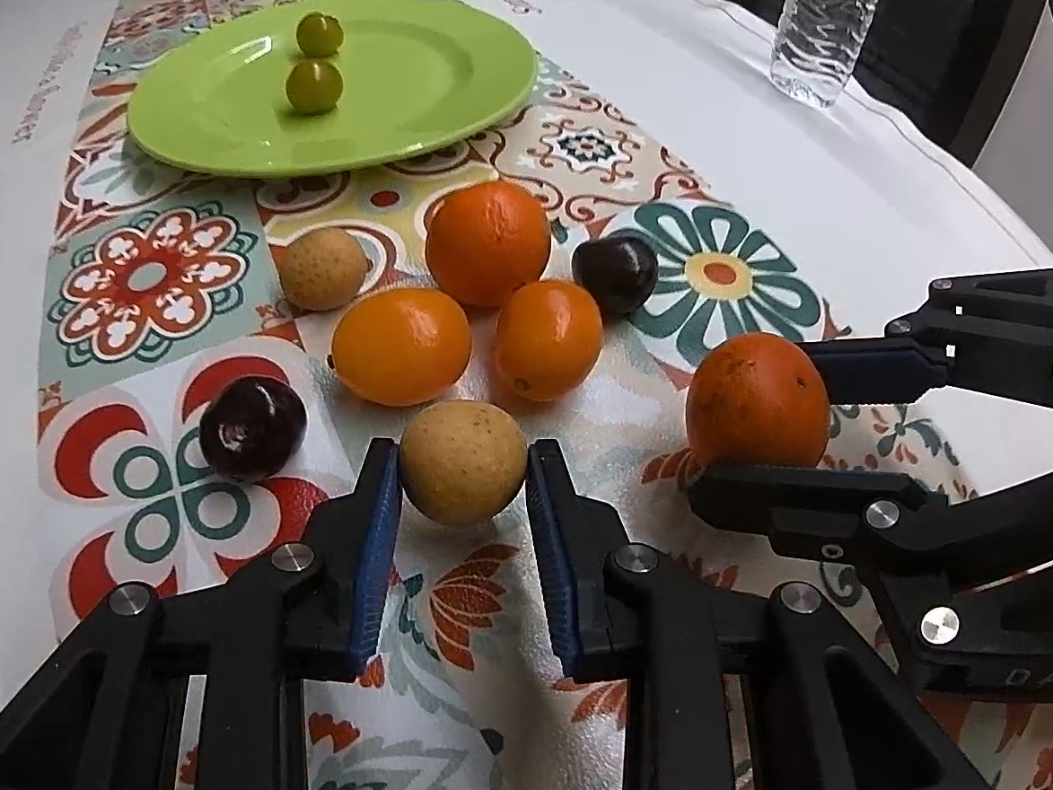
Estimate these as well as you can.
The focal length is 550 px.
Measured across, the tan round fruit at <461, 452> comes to 2.6 cm.
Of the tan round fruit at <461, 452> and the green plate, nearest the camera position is the tan round fruit.
